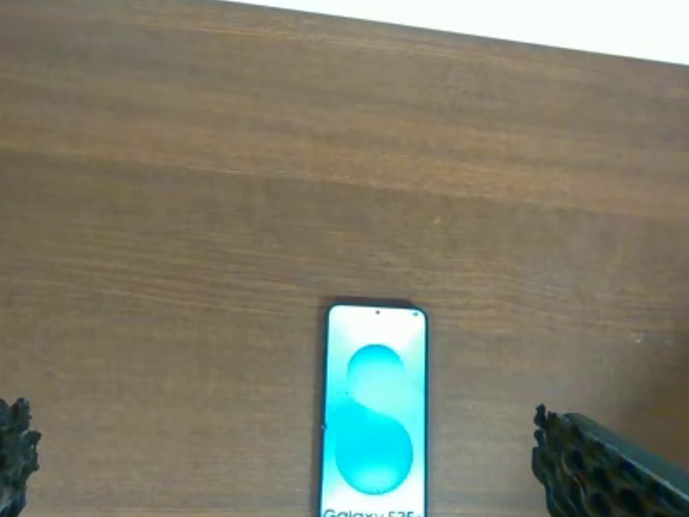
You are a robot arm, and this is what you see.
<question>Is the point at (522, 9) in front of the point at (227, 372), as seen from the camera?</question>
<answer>no</answer>
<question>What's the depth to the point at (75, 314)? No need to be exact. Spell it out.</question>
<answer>thirty-eight centimetres</answer>
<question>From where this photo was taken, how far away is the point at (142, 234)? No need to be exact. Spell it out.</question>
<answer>forty centimetres</answer>
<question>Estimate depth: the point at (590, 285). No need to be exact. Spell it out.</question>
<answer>forty-six centimetres</answer>
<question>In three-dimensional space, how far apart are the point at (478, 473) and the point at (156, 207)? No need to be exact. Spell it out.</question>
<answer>thirty-one centimetres</answer>
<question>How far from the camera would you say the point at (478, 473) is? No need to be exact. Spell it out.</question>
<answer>forty-two centimetres</answer>
